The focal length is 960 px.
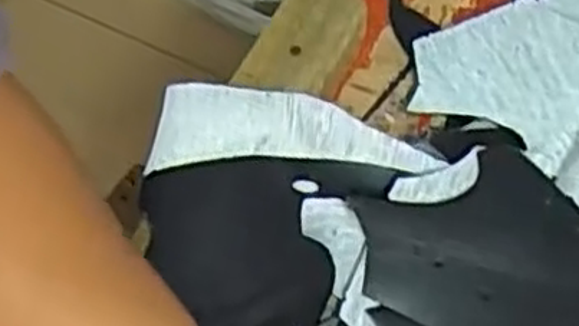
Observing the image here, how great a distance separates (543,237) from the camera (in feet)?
1.527

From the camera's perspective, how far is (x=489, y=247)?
1.524 ft

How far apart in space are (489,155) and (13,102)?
232 mm

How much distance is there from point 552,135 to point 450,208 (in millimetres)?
88

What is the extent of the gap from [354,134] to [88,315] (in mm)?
175

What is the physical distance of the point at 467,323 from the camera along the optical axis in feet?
1.487

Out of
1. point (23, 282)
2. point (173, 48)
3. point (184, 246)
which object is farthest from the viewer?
point (173, 48)

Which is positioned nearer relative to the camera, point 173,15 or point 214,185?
point 214,185

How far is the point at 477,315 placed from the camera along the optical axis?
45.4 centimetres

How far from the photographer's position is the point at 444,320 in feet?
1.491

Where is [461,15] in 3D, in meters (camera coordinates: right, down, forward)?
(0.097, -0.083, 0.536)

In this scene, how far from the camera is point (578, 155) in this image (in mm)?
502

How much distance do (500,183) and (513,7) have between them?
0.113m

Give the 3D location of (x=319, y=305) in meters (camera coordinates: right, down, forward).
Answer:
(0.014, 0.065, 0.440)

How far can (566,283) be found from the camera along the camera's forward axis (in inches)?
17.86

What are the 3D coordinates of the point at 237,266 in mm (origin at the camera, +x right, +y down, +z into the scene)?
(-23, 46, 432)

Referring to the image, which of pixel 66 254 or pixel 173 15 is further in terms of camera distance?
pixel 173 15

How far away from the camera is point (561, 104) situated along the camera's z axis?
1.712ft

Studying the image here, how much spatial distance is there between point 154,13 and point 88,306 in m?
1.396

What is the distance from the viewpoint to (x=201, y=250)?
43.2 cm

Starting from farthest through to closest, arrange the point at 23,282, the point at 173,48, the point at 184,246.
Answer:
the point at 173,48 > the point at 184,246 > the point at 23,282

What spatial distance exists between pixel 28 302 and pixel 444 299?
7.86 inches

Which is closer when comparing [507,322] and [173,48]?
[507,322]
